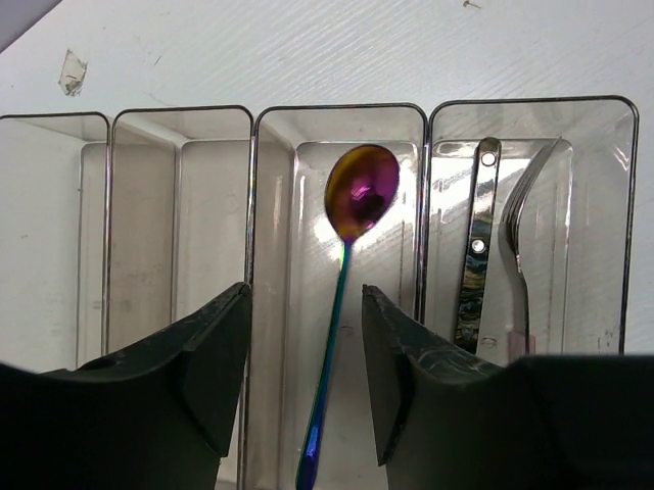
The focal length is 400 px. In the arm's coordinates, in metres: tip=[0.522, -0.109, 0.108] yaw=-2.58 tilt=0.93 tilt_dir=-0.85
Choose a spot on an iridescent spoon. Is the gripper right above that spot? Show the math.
Iridescent spoon: at (364, 178)
Going straight down, the gripper lands at: (344, 282)
Gap right in the picture ≈ 0.016 m
Gap up in the picture ≈ 0.055 m
Picture right, in the arm's axes = (cos(yaw), sin(yaw)) = (cos(-2.58), sin(-2.58)) = (-0.846, -0.533)
Picture up, in the arm's axes = (-sin(yaw), cos(yaw)) = (0.533, -0.846)
Move = gap right · picture right + gap up · picture up = 0.016 · (-0.846, -0.533) + 0.055 · (0.533, -0.846) = (0.016, -0.055) m
Target = tip + move = (0.522, -0.109) + (0.016, -0.055) = (0.538, -0.164) m
Distance to move = √(0.016² + (-0.055)²) = 0.057 m
Lined up (within 0.02 m)? 0.057 ≥ 0.02, so no
